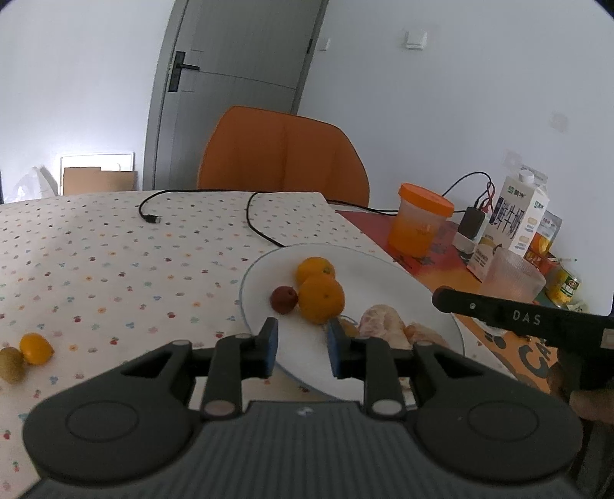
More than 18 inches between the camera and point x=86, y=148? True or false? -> true
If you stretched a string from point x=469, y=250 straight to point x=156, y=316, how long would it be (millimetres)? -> 610 millimetres
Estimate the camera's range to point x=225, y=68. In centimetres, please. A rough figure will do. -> 127 centimetres
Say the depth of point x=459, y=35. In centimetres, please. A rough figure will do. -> 67 centimetres
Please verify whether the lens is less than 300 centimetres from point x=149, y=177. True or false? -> true
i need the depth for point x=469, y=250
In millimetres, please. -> 567 millimetres
